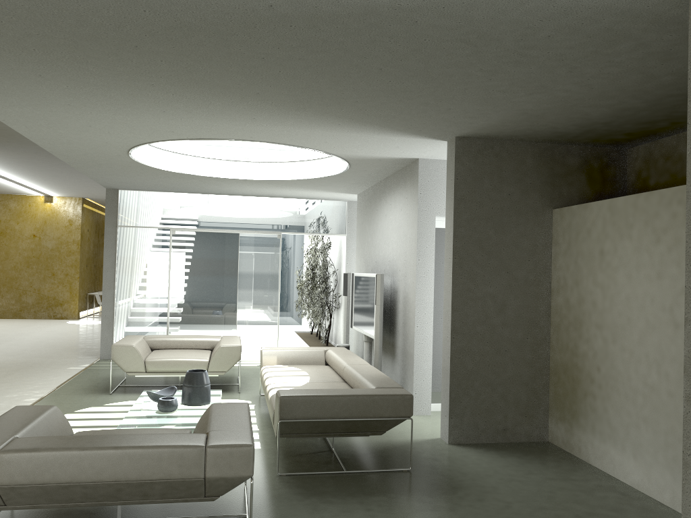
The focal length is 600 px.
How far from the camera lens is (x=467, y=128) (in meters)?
4.98

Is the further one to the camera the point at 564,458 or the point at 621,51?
the point at 564,458

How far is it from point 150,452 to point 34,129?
3.77 meters

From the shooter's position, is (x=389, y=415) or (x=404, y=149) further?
(x=404, y=149)

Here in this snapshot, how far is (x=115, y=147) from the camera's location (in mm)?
6173

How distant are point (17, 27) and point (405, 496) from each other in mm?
3589

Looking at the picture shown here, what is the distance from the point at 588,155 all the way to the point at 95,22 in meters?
4.31

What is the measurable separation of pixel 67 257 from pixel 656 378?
50.4 feet

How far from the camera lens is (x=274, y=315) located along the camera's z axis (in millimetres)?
9919

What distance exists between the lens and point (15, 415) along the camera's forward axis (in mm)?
3530

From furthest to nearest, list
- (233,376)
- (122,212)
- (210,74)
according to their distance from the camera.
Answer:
(122,212), (233,376), (210,74)

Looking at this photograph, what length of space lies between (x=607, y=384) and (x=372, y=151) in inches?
120

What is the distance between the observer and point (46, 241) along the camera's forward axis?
52.3 ft

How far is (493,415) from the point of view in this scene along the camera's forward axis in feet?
17.4

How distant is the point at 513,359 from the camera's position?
17.6 ft

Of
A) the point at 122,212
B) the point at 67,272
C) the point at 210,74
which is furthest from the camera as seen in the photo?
the point at 67,272

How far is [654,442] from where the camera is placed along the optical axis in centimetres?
405

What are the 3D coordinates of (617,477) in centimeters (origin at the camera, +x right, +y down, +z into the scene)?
(201, 162, 443)

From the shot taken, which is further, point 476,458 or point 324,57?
point 476,458

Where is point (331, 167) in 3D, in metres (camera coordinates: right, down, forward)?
(-0.17, -1.15, 7.52)

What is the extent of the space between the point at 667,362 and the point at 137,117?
14.3 ft

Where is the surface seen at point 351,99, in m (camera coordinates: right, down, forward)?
(0.04, -1.13, 4.23)

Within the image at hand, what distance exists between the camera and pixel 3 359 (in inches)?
359
